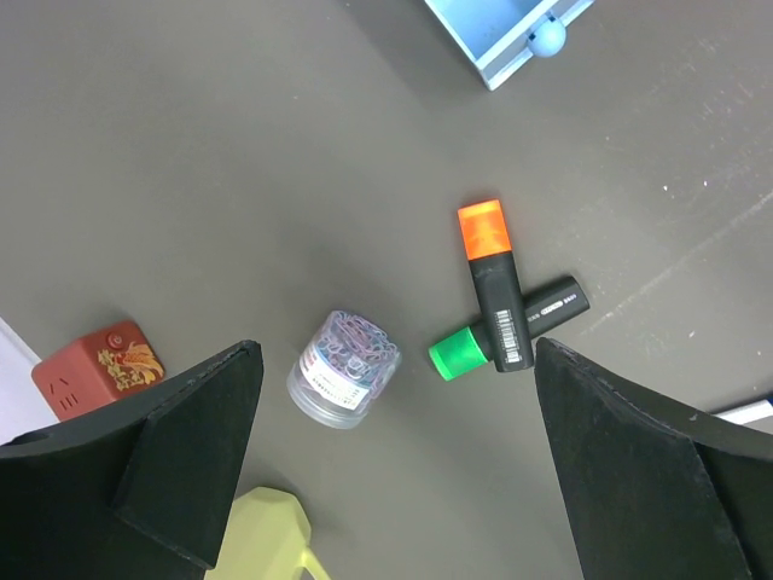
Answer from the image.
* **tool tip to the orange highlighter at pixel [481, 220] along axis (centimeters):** 14
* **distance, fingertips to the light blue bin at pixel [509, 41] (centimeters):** 15
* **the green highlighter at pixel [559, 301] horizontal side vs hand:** right
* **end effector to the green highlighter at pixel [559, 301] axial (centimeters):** 10
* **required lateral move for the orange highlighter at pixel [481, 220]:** right
